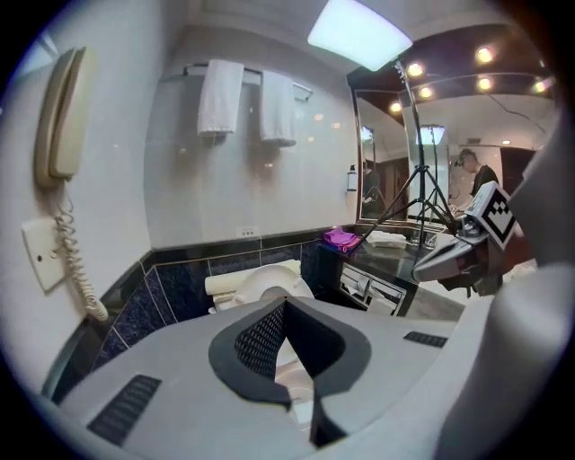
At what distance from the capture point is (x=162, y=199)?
0.395 metres

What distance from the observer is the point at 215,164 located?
0.461 m

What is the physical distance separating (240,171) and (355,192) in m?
0.748

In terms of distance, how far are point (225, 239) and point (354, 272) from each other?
594 millimetres

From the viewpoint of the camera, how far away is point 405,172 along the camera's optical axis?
744 mm

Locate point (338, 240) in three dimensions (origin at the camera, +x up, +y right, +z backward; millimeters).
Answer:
(-65, 294, -715)

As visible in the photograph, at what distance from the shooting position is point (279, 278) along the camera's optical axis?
1.533 feet

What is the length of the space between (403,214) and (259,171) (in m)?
1.001

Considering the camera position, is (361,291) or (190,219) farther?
(361,291)

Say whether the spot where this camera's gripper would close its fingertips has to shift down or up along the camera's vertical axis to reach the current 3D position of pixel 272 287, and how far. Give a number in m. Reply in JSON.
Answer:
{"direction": "down", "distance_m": 0.143}

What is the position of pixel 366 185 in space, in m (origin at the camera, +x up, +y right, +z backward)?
(0.317, 0.601, -0.892)

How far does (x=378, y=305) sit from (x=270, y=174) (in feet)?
2.403

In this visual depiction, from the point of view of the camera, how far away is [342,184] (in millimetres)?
785

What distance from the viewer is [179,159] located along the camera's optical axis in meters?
0.395

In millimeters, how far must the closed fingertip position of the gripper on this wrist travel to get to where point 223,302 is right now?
479

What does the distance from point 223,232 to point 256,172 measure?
28.6 centimetres

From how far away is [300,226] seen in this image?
69.8 cm

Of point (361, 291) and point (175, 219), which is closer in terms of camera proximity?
point (175, 219)

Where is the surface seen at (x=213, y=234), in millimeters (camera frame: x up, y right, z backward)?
(-23, -286, -510)

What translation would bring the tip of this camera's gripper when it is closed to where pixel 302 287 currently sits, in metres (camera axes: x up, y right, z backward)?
(-0.175, 0.060, -0.383)

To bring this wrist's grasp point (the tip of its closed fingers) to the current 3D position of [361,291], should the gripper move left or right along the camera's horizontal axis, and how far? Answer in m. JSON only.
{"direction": "right", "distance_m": 0.343}

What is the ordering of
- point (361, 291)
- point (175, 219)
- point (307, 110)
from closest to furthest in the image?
point (175, 219), point (361, 291), point (307, 110)

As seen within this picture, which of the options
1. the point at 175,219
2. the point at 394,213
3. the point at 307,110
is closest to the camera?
the point at 175,219

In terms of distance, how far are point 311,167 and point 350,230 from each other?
1.721ft

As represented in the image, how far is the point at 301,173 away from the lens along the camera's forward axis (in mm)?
642

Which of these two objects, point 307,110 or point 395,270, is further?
point 307,110

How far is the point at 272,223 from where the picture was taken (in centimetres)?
62.2
